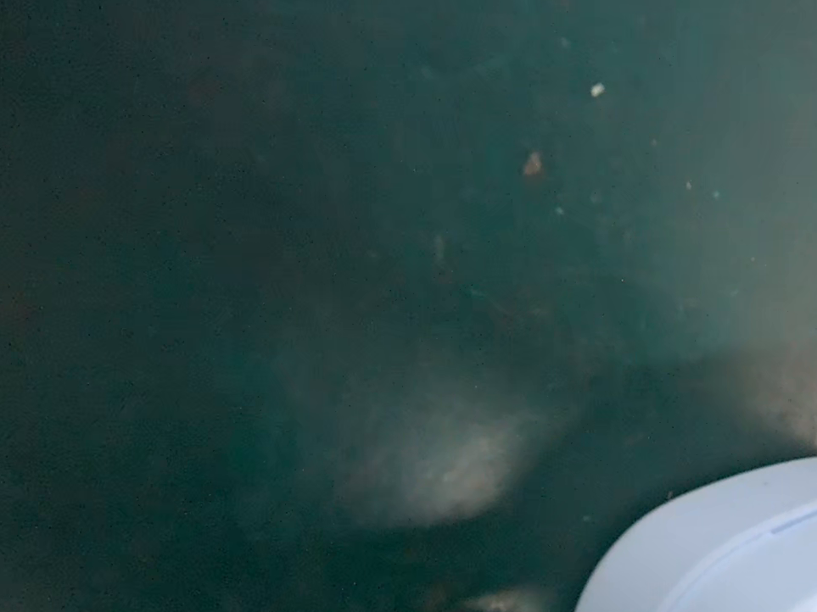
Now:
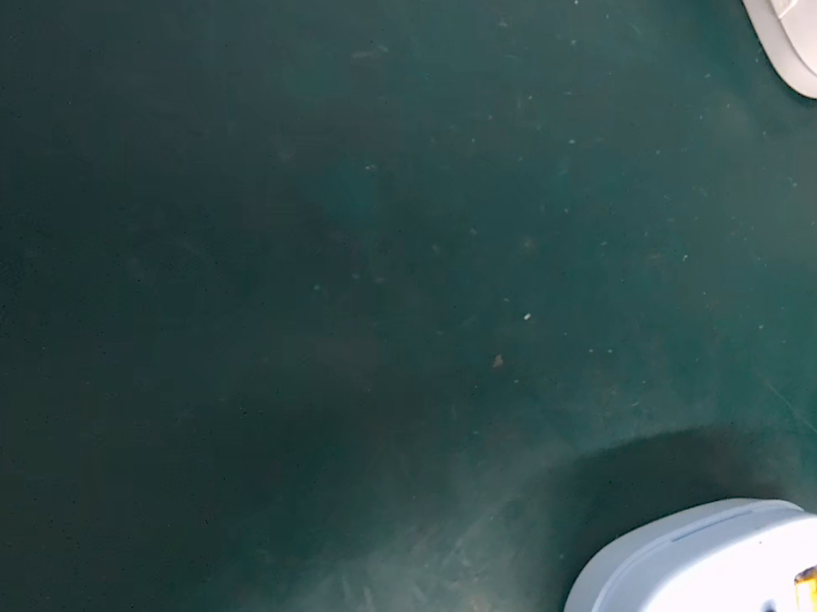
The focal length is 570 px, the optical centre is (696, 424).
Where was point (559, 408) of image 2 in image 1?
[622, 278]
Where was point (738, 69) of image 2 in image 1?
out of view
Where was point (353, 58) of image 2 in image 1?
out of view
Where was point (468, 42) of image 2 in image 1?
out of view
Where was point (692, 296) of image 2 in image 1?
out of view
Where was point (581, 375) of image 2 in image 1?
[666, 227]
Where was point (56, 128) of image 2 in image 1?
out of view
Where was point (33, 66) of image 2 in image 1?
out of view
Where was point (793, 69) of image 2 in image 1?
out of view
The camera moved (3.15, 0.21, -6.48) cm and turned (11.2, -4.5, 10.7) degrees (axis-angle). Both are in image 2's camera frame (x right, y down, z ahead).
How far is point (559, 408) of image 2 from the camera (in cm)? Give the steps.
In image 1: (622, 278)
Lens distortion: small, but non-square pixels can throw off triangulation
Depth ≈ 15.9 cm
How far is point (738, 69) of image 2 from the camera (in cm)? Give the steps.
In image 1: out of view, so can't triangulate
Depth ≈ 19.7 cm
